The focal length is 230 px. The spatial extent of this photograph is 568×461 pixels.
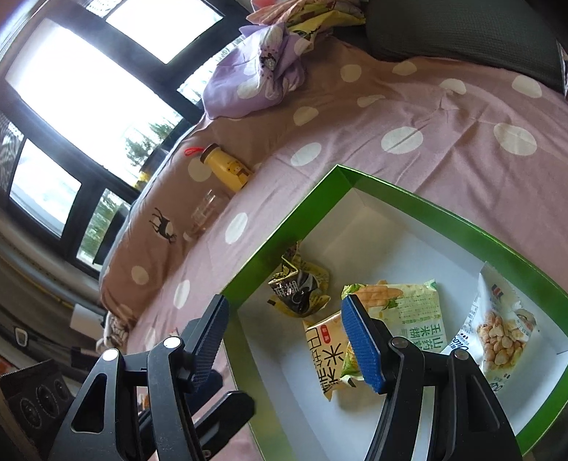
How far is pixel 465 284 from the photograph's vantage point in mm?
134

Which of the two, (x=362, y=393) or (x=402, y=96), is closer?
(x=362, y=393)

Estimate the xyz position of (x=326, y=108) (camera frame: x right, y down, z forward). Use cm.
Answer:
(10.2, -29.6, 48.4)

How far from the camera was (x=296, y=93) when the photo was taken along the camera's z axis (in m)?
0.501

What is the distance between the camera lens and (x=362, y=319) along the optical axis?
0.293ft

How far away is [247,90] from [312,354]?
507 millimetres

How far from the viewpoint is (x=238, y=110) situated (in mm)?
477

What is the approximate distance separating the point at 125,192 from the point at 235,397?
4.305 feet

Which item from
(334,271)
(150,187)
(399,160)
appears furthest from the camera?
(150,187)

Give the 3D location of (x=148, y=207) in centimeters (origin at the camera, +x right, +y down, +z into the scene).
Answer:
(-39.3, -7.1, 57.0)

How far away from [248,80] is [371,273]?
0.484m

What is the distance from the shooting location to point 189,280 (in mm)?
468

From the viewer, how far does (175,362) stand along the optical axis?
0.209ft

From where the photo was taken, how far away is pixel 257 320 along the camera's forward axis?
259 mm

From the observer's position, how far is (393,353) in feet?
0.219

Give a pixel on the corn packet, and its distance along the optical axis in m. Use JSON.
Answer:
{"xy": [407, 312], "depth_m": 0.131}

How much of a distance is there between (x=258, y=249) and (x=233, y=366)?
11.5 cm

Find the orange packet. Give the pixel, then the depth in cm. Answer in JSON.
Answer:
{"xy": [323, 352], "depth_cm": 15.9}

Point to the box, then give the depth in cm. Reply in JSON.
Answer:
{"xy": [287, 224], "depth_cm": 22.5}

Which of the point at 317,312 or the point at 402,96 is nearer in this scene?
the point at 317,312
